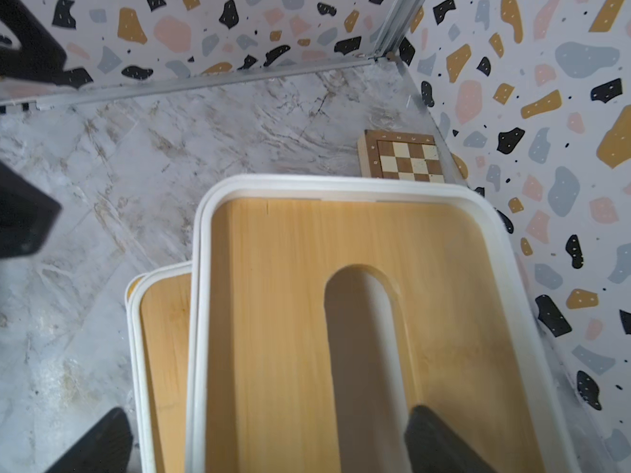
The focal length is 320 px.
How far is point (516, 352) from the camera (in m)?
0.114
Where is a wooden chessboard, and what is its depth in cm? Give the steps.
Pixel: (395, 155)
Edge pixels: (359, 152), (438, 158)
Size in pixels = sqrt((438 - 359)^2 + (158 - 152)^2) = 79 px
Physical size: about 12.7 cm
Distance = focal length * physical size / size in pixels = 320 * 12.7 / 79 = 51.4 cm
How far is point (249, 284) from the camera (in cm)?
10.9
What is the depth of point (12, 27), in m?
0.118
